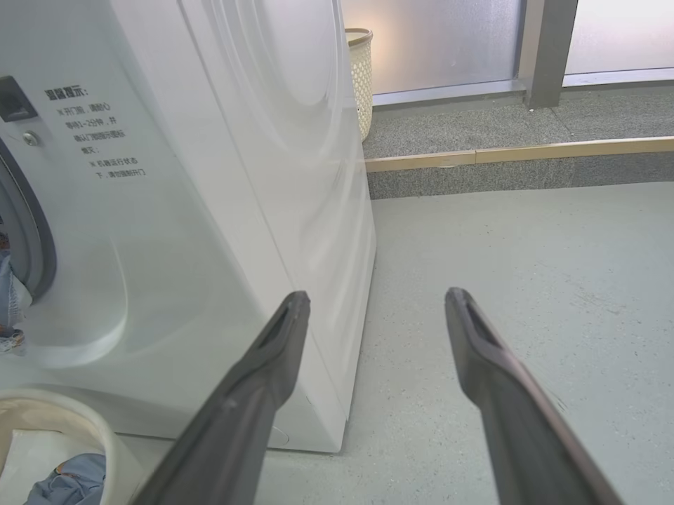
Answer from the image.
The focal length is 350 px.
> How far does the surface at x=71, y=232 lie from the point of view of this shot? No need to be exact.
About 10 in from the camera.
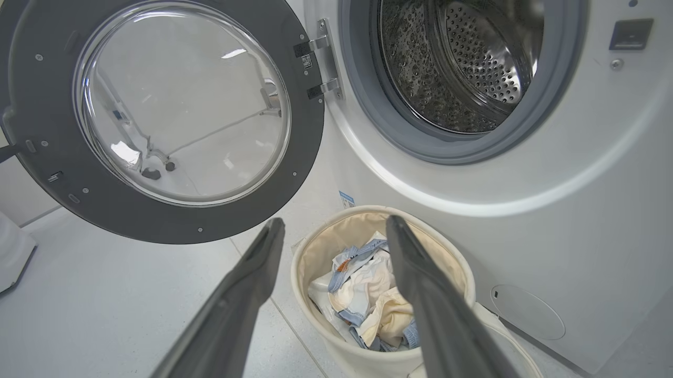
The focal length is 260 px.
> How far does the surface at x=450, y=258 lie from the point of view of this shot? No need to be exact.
About 16 in from the camera.
